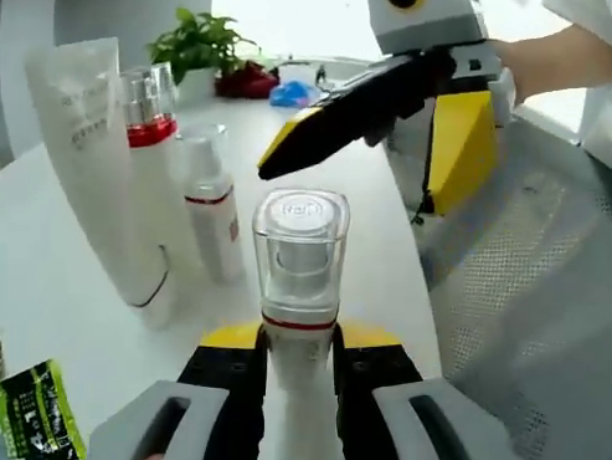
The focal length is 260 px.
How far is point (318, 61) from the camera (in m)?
1.894
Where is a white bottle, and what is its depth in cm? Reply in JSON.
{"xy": [209, 193], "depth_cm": 15.4}
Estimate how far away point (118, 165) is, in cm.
11.3
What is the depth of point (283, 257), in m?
0.075
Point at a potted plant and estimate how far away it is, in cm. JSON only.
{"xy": [198, 50], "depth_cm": 70.5}
